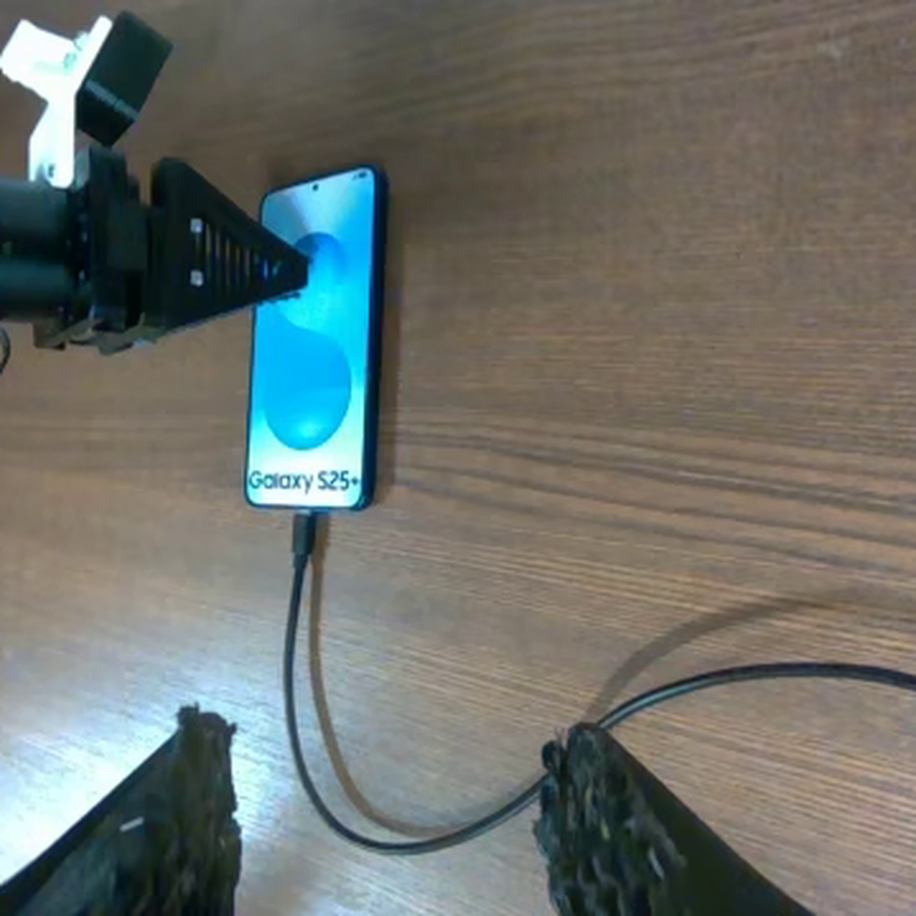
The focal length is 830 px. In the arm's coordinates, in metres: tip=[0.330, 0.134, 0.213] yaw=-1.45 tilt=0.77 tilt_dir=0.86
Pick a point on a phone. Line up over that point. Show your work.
Phone: at (316, 339)
Spot straight below the gripper: (764, 620)
Error right in the picture ≈ -0.189 m
Error up in the picture ≈ 0.122 m
Picture right, in the arm's axes = (cos(yaw), sin(yaw)) = (cos(-1.45), sin(-1.45)) = (0.121, -0.993)
Picture up, in the arm's axes = (-sin(yaw), cos(yaw)) = (0.993, 0.121)
Move = error right * picture right + error up * picture up = -0.189 * (0.121, -0.993) + 0.122 * (0.993, 0.121) = (0.098, 0.202) m
New position = tip + move = (0.330, 0.134) + (0.098, 0.202) = (0.428, 0.336) m
Length of the move = sqrt(0.098^2 + 0.202^2) = 0.225 m
Lined up already (within 0.02 m)? 0.225 >= 0.02, so no
